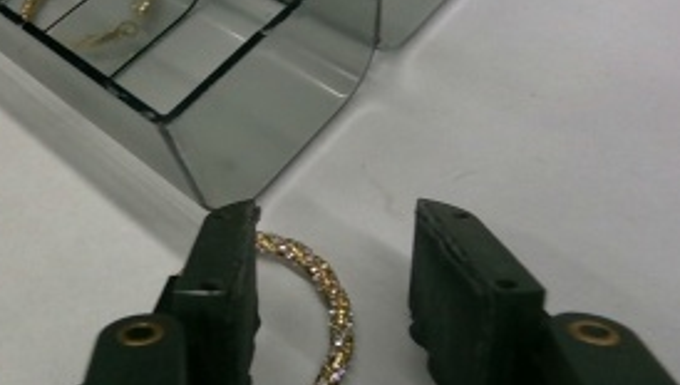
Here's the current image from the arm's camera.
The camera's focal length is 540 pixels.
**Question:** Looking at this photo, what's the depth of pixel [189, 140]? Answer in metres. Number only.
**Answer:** 0.095

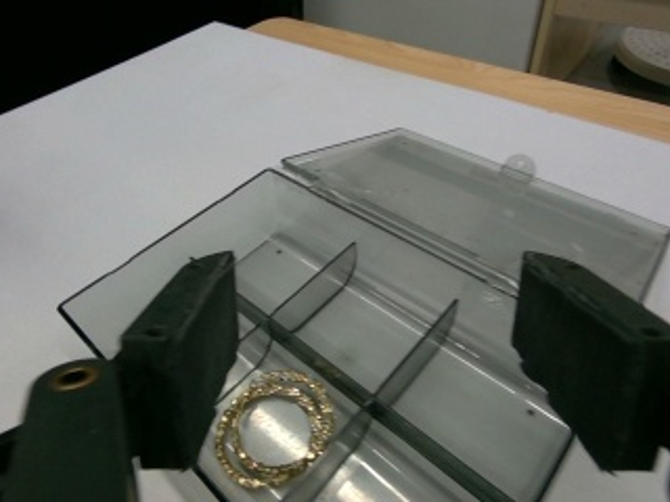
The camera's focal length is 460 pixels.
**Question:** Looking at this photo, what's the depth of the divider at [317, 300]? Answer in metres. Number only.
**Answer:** 0.224

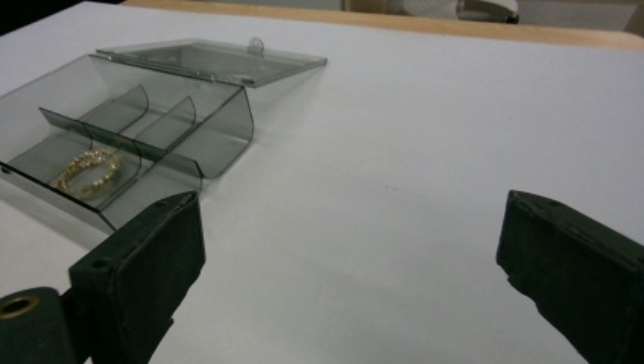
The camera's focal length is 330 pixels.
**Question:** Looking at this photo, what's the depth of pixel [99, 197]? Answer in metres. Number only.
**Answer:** 0.226

